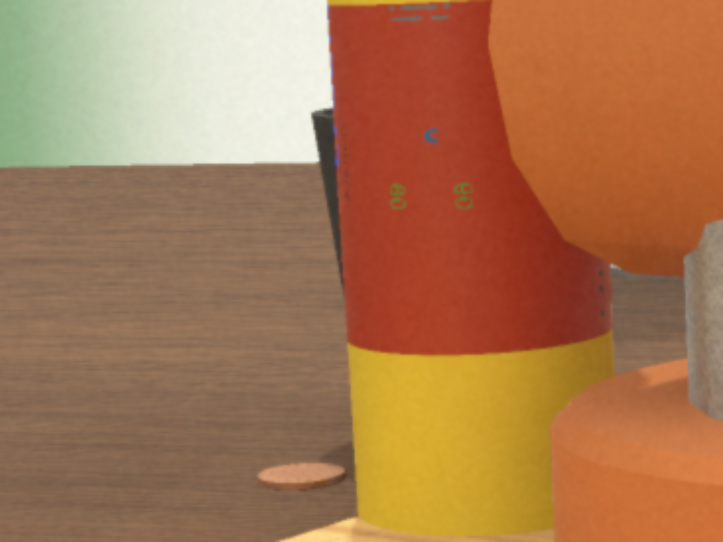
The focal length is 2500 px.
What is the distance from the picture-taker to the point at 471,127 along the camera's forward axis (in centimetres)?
52.8

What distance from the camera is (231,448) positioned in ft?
2.163

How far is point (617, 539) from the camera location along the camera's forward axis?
45.9 centimetres

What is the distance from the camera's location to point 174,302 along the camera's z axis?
0.936 metres

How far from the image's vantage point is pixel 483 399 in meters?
0.536

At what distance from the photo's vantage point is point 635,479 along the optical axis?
45.2cm

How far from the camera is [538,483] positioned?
54.0cm

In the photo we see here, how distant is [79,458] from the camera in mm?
658
